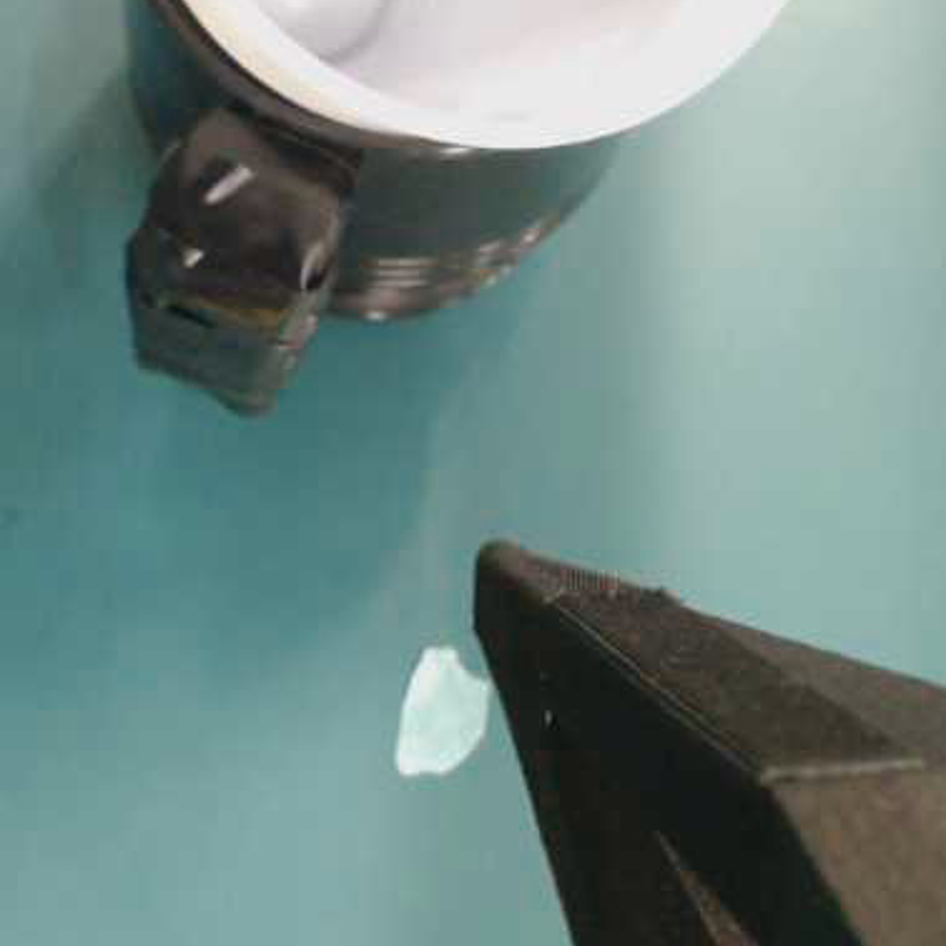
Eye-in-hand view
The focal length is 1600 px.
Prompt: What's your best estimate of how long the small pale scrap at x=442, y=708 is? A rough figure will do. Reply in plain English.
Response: In the real world, the longest dimension of the small pale scrap at x=442, y=708 is about 2 centimetres.

